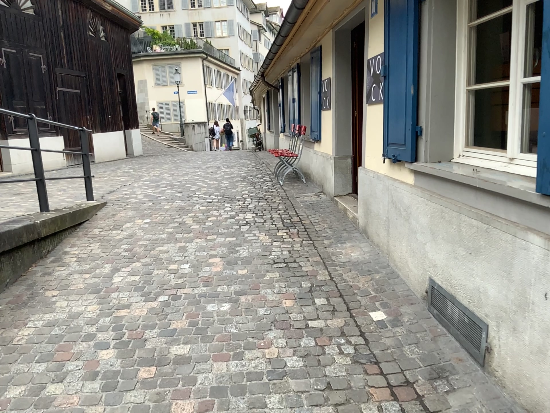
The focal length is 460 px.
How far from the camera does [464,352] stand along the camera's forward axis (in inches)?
94.3

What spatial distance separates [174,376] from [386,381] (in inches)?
42.5

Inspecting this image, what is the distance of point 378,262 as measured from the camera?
145 inches

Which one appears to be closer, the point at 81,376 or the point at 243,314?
the point at 81,376

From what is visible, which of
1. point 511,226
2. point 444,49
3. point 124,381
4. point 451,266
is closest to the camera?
point 511,226

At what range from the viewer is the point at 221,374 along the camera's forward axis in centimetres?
237

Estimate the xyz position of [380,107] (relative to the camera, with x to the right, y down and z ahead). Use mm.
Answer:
(877, -790, 3648)

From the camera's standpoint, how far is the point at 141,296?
10.8ft

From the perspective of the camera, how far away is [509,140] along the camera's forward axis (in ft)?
7.69

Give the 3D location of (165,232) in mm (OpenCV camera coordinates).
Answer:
(-1106, 270, 4820)

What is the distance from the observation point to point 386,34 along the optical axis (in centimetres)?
335

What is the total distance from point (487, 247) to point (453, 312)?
1.76ft

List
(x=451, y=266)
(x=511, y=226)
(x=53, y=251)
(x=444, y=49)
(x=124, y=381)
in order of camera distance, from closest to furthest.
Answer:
(x=511, y=226) < (x=124, y=381) < (x=451, y=266) < (x=444, y=49) < (x=53, y=251)

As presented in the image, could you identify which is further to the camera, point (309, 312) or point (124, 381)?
point (309, 312)

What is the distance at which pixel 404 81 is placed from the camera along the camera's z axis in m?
3.09

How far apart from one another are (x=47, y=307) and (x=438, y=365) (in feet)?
8.35

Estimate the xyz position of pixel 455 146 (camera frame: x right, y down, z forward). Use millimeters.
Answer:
(1206, -393, 2980)

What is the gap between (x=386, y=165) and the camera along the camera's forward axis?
3477mm

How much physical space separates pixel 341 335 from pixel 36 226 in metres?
3.06

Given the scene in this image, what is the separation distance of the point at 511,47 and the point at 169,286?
2.69 m

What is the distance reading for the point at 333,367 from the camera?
2400mm

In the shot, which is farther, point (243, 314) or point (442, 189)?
point (243, 314)

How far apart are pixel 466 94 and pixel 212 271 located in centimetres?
227
